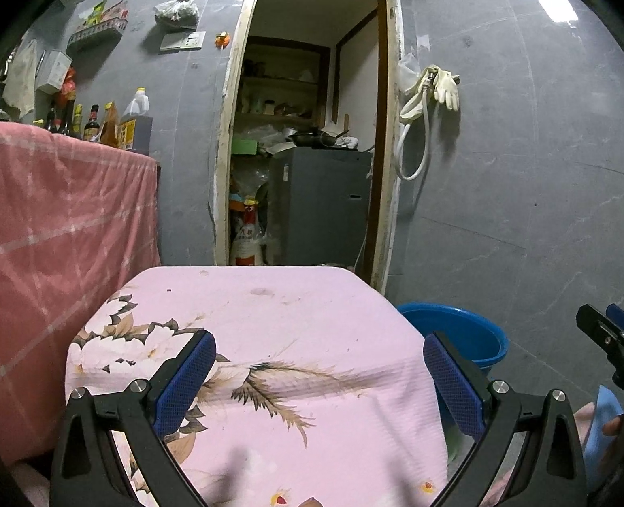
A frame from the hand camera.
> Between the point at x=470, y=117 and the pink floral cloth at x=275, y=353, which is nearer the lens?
the pink floral cloth at x=275, y=353
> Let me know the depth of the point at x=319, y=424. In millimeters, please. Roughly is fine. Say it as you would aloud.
one hundred seventy millimetres
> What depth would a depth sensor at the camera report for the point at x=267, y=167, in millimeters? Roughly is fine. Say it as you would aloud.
one thousand nine hundred fifty-five millimetres
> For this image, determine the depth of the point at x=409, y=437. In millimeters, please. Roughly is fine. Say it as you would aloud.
one hundred seventy-three millimetres
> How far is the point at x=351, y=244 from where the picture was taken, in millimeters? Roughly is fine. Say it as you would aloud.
one thousand four hundred eighty-four millimetres
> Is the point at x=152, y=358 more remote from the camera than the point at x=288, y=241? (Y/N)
N
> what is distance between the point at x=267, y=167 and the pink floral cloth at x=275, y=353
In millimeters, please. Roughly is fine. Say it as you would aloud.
one thousand nine hundred thirty millimetres
